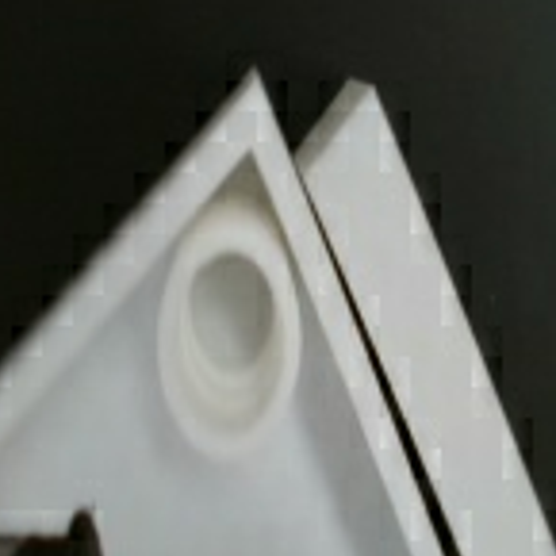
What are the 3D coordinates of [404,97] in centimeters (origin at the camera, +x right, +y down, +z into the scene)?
(3.6, -2.9, 16.7)

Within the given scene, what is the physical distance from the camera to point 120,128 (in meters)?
0.164

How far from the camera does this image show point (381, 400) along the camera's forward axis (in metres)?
0.148

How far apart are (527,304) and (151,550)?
0.382 feet

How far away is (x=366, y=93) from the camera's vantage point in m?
0.141

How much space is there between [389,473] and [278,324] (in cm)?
3.5

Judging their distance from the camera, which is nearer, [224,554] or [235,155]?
[235,155]

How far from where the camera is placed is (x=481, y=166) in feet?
0.560

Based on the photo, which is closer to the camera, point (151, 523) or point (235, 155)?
point (235, 155)

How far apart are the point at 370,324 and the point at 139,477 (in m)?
0.071

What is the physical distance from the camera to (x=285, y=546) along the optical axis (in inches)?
6.98

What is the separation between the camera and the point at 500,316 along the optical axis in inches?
6.94

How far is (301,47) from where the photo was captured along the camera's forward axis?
164 millimetres

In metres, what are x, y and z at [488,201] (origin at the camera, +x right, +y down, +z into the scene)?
(0.061, -0.013, 0.172)

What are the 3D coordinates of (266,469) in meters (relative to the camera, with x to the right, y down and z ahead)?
(-0.003, 0.031, 0.175)

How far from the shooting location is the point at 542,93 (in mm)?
170

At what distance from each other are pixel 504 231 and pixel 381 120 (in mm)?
55

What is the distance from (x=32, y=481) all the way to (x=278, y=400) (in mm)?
73

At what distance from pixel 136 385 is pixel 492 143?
0.108m

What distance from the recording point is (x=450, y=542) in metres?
0.175
